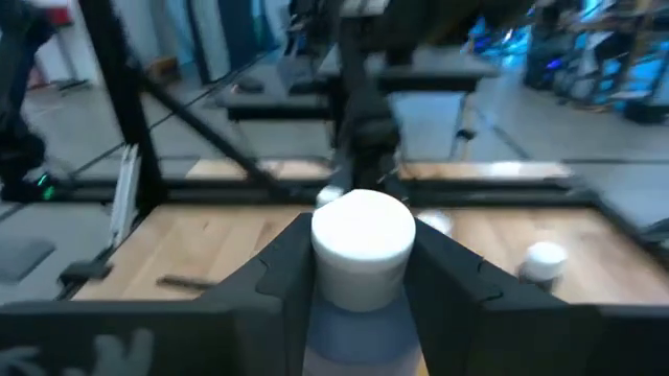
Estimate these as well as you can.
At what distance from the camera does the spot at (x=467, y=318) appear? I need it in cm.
It's roughly 6.3cm from the lens.

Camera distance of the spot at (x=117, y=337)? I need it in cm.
About 3.6cm.

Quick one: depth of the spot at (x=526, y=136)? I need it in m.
3.243m.

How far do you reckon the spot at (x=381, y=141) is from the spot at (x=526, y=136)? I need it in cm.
Straight line: 331.1cm.

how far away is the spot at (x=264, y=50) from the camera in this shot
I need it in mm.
I'd say 5102mm.

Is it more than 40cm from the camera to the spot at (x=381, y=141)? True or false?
true

